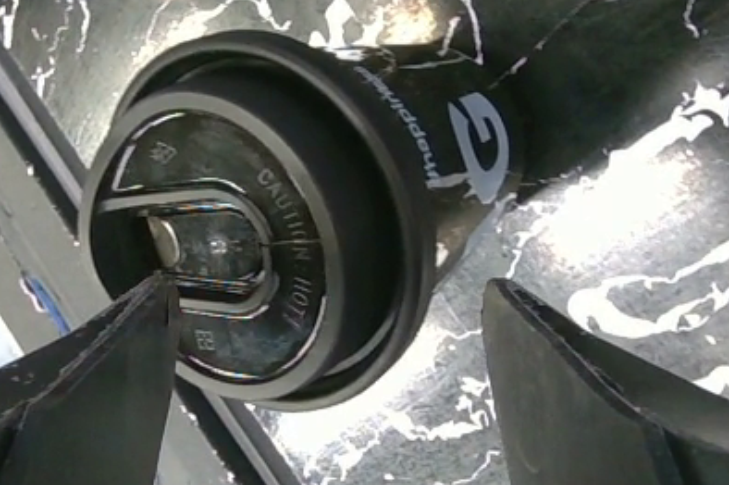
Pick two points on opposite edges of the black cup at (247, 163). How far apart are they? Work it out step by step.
Actual size ≈ 8.4 cm
Endpoints: (132, 83), (431, 292)
Apparent size = √((431 − 132)² + (292 − 83)²) = 365 px
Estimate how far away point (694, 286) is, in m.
0.206
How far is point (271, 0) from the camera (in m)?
0.269
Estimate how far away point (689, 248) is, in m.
0.205
